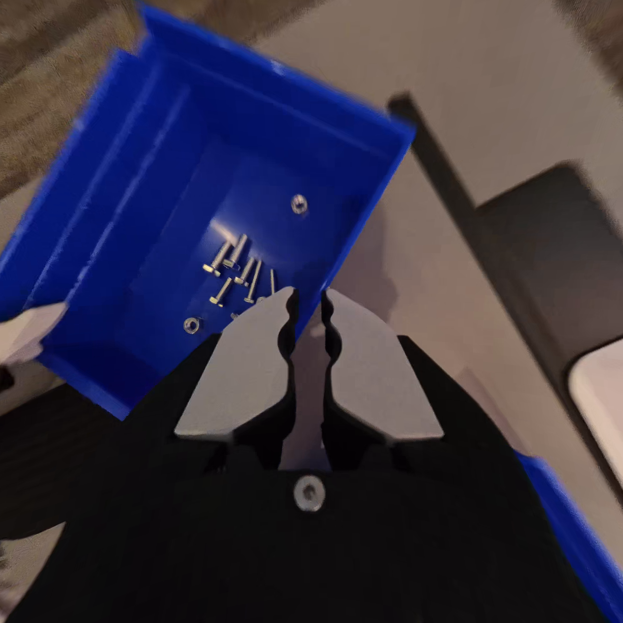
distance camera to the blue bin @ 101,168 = 20 centimeters.
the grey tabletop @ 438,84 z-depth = 26 centimeters.
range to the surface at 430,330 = 25 centimeters.
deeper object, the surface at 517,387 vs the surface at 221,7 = The surface at 221,7.
